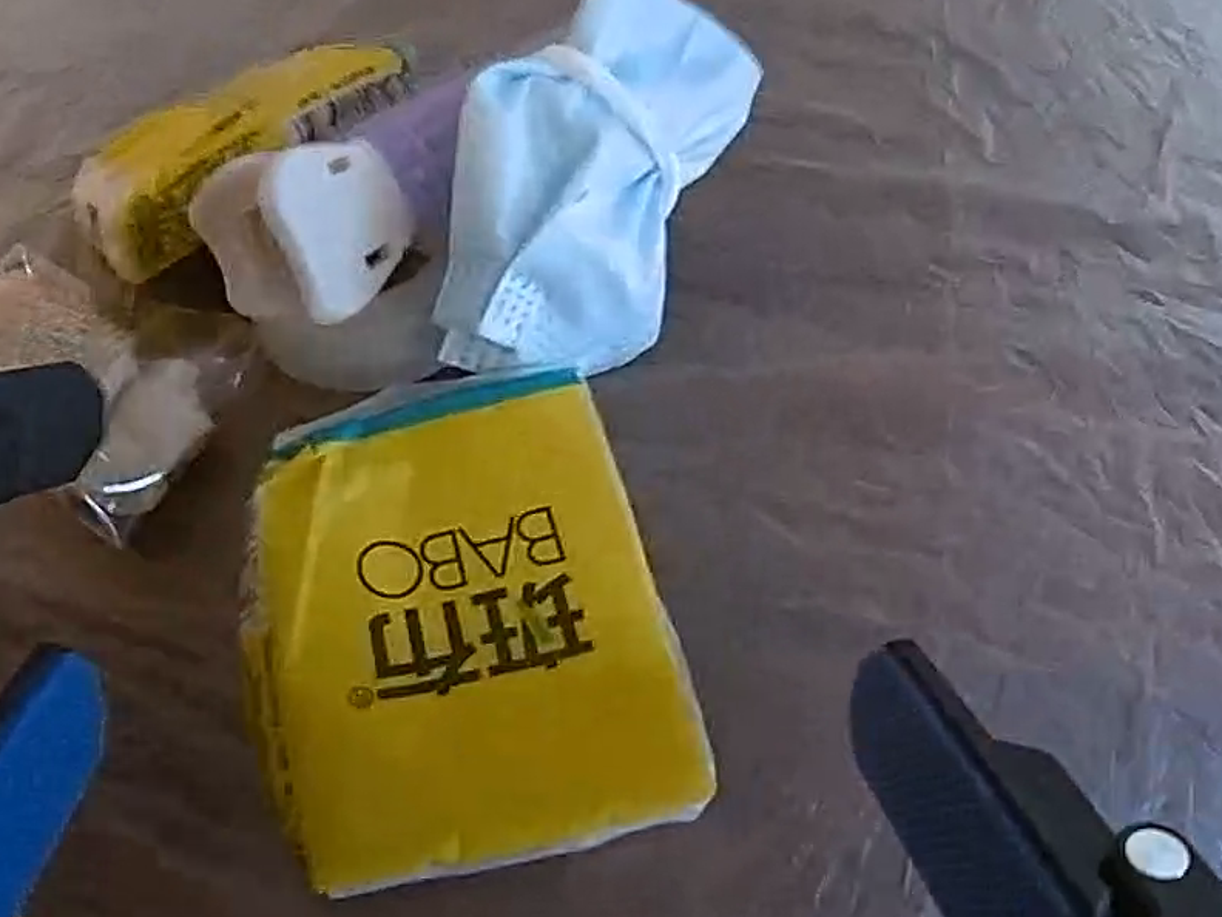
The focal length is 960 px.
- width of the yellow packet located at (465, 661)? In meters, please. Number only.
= 0.061
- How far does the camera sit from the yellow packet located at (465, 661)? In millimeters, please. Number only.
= 129
